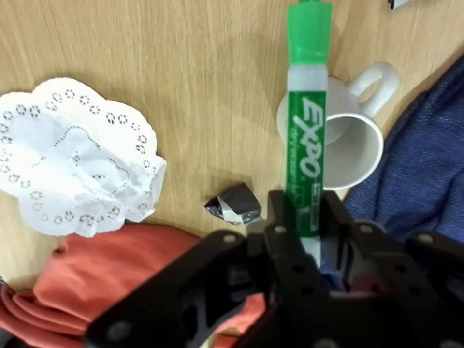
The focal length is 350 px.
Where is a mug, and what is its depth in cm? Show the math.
Location: (353, 136)
Endpoints: (359, 182), (363, 72)
Apparent span = √((363 − 359)² + (182 − 72)²) = 110 px
Real span ≈ 11.9 cm
Distance = focal length × real span ÷ apparent span = 350 × 11.9 ÷ 110 = 37.9 cm
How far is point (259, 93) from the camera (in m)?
0.424
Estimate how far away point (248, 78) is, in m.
0.413
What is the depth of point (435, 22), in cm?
39.4
